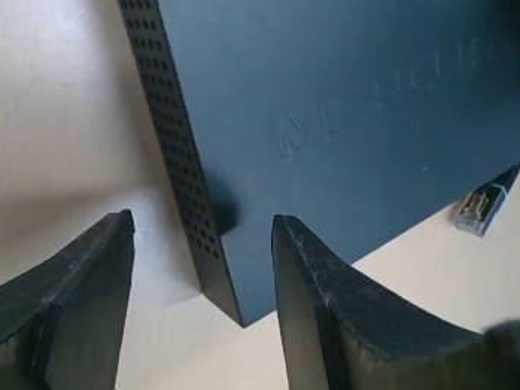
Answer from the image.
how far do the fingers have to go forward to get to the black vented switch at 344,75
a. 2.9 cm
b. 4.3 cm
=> b
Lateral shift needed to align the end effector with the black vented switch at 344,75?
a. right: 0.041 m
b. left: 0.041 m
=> a
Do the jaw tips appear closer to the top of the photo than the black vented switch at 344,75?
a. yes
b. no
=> b
